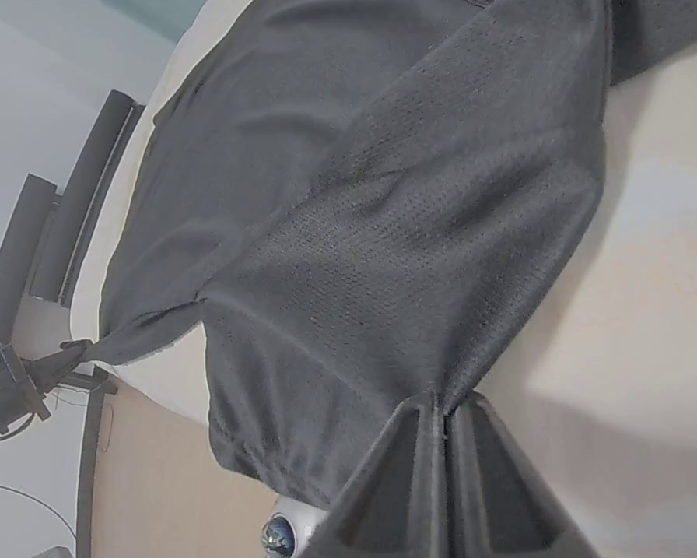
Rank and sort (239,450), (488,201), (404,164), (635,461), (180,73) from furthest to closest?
1. (180,73)
2. (239,450)
3. (404,164)
4. (488,201)
5. (635,461)

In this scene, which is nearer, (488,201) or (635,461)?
(635,461)

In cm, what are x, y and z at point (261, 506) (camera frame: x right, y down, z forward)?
(-20.8, 51.5, 89.5)

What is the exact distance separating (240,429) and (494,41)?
0.567 ft

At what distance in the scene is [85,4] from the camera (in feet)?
6.130

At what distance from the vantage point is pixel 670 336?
0.067m

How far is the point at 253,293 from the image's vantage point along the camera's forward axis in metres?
0.156

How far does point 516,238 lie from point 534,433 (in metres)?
0.048

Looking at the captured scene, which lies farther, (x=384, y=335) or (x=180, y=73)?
(x=180, y=73)

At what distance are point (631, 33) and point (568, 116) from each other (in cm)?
3.3

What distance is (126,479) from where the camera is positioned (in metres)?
1.678

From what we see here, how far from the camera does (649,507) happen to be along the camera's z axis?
0.218 feet

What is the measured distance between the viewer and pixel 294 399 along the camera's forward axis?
14.8cm

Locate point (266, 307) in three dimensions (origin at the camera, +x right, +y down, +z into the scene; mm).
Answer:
(-29, 11, 149)

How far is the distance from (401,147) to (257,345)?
9.3 cm

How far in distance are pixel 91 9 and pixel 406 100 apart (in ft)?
9.168

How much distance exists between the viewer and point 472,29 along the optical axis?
0.345 feet

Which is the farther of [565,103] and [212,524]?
[212,524]

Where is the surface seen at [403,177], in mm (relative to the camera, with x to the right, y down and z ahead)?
(16, -30, 119)

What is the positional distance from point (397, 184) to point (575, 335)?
0.067m

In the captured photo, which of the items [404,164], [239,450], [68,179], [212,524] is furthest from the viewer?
[68,179]

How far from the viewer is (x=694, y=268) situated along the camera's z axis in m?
0.065

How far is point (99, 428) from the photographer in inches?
87.48
